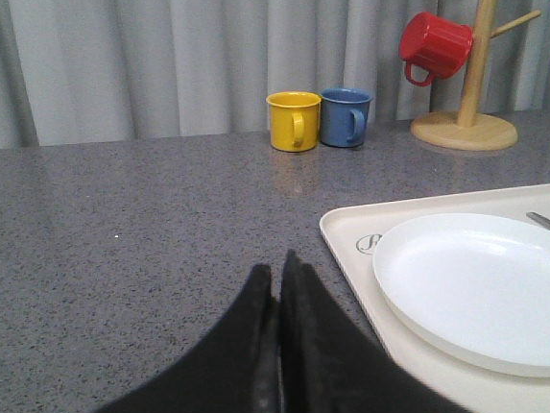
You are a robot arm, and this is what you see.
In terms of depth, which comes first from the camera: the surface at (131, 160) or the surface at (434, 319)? The surface at (434, 319).
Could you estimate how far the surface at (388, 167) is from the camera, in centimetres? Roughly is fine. About 61 centimetres.
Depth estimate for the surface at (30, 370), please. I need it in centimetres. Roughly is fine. About 32 centimetres.
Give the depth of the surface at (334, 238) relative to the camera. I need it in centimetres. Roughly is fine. About 45 centimetres.
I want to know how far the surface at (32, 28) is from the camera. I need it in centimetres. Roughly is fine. About 61 centimetres.
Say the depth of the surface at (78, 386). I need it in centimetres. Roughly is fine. About 30 centimetres.
